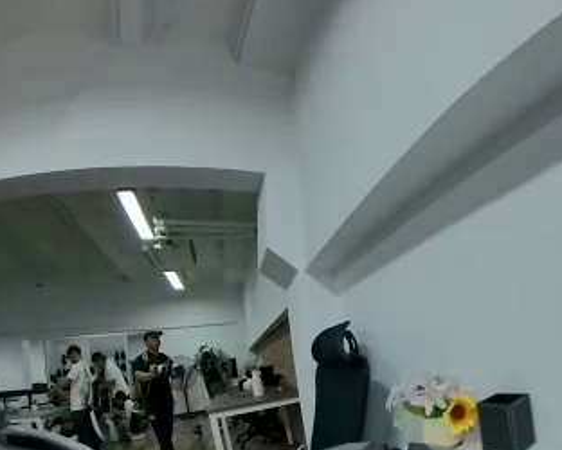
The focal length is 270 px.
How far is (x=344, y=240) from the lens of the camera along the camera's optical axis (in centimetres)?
111.2

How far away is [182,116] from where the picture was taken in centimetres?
190.5

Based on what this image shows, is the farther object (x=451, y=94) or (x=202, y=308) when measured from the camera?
(x=202, y=308)

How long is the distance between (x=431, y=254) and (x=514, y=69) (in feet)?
1.686

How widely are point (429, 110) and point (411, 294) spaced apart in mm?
541

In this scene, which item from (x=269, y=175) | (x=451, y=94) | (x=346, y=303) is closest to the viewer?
(x=451, y=94)

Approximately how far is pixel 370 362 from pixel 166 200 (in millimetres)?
3860

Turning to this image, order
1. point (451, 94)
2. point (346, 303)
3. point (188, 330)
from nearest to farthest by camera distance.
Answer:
1. point (451, 94)
2. point (346, 303)
3. point (188, 330)

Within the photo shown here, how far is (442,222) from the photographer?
0.671 metres

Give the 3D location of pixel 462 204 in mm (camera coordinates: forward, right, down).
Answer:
(603, 444, -79)

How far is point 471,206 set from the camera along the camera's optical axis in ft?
1.879

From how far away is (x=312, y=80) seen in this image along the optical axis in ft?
5.405

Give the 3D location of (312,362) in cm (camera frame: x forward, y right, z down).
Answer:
(127.6, 12.3, 68.6)

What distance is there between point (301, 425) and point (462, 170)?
277.5 centimetres

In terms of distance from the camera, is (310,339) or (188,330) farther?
(188,330)

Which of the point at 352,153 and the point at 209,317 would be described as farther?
the point at 209,317

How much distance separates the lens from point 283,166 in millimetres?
1763

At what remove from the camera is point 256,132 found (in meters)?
1.951

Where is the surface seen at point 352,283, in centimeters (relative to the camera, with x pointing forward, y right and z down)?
(122.7, 31.9, 26.5)

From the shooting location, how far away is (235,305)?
6179 millimetres

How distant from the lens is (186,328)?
581.3 centimetres

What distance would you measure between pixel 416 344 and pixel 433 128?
62.8cm

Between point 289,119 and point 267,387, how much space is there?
8.377 ft
